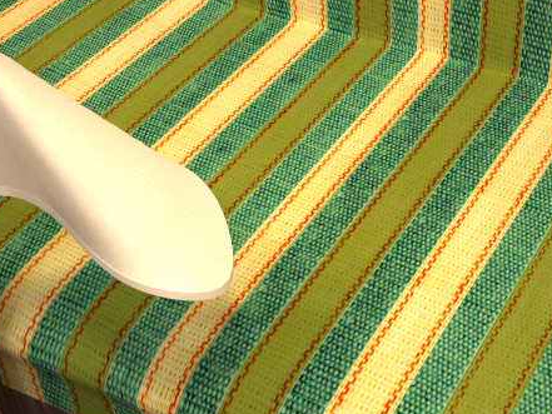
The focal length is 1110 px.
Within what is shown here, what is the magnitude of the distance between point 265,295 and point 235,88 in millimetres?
389

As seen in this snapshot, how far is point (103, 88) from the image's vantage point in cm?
144

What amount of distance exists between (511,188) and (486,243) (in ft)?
0.33

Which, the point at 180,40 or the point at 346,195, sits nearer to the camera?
the point at 346,195

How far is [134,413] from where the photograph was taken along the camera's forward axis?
1.10 metres

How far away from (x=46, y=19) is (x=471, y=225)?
28.7 inches

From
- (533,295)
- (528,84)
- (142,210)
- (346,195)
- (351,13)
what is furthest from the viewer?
(351,13)

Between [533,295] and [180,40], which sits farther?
[180,40]

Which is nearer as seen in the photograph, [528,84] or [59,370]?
[59,370]

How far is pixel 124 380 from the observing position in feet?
3.55

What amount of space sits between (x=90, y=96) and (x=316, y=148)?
1.02 ft

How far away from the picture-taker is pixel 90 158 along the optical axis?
905 millimetres

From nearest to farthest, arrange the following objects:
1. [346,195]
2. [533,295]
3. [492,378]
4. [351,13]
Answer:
[492,378] < [533,295] < [346,195] < [351,13]

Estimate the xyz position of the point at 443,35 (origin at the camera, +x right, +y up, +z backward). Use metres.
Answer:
(0.22, 0.22, -1.43)

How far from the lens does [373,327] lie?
1074 millimetres

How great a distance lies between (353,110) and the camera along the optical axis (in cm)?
137

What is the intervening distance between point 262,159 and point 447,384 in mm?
401

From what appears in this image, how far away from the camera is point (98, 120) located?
94cm

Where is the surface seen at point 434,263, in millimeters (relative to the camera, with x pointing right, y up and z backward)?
(164, -58, -1139)

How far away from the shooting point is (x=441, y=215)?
120 cm

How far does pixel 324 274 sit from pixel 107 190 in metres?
0.31

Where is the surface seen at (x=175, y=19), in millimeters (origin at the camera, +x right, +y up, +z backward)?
(-139, 263, -1571)

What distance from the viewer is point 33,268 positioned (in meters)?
1.18
